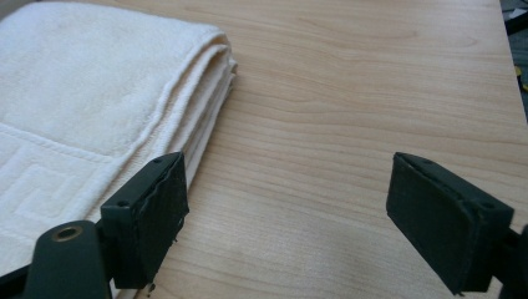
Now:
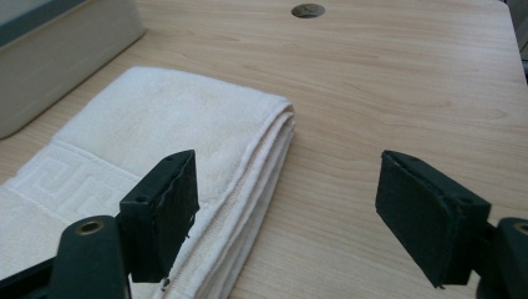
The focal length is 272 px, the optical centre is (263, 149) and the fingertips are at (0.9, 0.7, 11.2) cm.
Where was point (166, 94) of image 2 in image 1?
[67, 30]
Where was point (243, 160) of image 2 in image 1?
[160, 102]
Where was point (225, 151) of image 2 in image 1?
[139, 93]
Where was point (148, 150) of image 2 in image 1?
[41, 98]
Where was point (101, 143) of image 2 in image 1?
out of view
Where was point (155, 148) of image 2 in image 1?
[48, 95]
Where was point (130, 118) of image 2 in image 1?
[16, 61]
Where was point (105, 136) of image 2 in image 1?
out of view
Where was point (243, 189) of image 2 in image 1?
[160, 137]
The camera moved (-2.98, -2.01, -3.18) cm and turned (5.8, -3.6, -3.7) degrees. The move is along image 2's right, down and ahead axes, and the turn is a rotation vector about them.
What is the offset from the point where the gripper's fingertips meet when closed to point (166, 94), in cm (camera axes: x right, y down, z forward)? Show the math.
Match in image 1: (67, 30)
Lens distortion: small
Without the rotation = (67, 30) rotated by (-5.8, 3.6, 3.7) degrees = (105, 55)
Shift in x = 105 - 166 = -61 px
Pixels from centre = 105 - 263 = -158 px
Depth = (focal length * move right - pixels from centre * move ahead) / shift = (272 * (-2.98) - (-158) * (-3.18)) / (-61) = (-810.56 - 502.44) / (-61) = -1313 / (-61) = 21.5 cm
Right of the camera = (x - centre x) * depth / focal length = (166 - 263) * 21.5 / 272 = -7.7 cm
Down from the camera = (y - centre y) * depth / focal length = (94 - 149) * 21.5 / 272 = -4.3 cm
From the fingertips = (right, down, depth) - fingertips = (-7.7, -4.3, 21.5) - (0.9, 0.7, 11.2) = (-8.6, -5.0, 10.3) cm
Between the fingers? no
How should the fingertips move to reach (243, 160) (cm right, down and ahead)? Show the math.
Match in image 1: (160, 102)
Lens distortion: small
Without the rotation = (160, 102) rotated by (-5.8, 3.6, 3.7) degrees = (183, 125)
Shift in x = 183 - 243 = -60 px
Pixels from centre = 183 - 263 = -80 px
Depth = (focal length * move right - pixels from centre * move ahead) / shift = (272 * (-2.98) - (-80) * (-3.18)) / (-60) = (-810.56 - 254.4) / (-60) = -1064.96 / (-60) = 17.7 cm
Right of the camera = (x - centre x) * depth / focal length = (243 - 263) * 17.7 / 272 = -1.3 cm
Down from the camera = (y - centre y) * depth / focal length = (160 - 149) * 17.7 / 272 = 0.7 cm
From the fingertips = (right, down, depth) - fingertips = (-1.3, 0.7, 17.7) - (0.9, 0.7, 11.2) = (-2.2, 0.0, 6.5) cm
Between the fingers? no
